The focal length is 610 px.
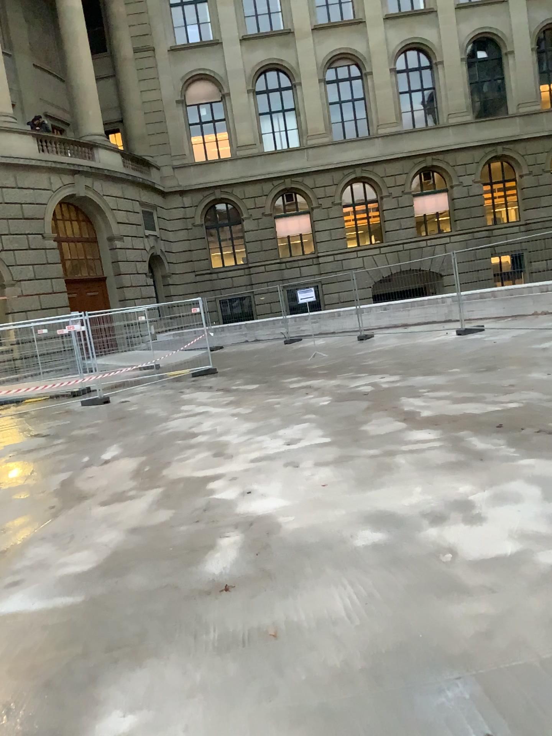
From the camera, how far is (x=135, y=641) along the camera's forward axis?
2809mm

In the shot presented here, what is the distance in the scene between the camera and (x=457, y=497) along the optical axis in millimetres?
3979

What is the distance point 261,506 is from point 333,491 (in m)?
0.55

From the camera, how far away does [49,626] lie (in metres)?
3.07

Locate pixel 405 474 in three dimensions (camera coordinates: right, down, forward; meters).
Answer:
(1.00, 0.87, 4.66)

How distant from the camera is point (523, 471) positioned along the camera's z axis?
4254mm

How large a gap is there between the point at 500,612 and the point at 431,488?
1672 mm

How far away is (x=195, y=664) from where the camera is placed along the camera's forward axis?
255 cm

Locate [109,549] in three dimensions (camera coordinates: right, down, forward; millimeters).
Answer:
(-1093, 1250, 4031)

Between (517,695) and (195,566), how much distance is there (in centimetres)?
197

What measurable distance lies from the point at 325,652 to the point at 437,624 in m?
0.49

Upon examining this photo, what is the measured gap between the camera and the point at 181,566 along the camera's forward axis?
3592mm

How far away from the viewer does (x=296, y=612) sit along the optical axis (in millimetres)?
2842

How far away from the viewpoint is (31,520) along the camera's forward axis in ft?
16.1

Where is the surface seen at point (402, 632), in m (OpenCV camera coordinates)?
(0.53, 1.13, 2.54)

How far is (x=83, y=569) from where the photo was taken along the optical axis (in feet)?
12.3
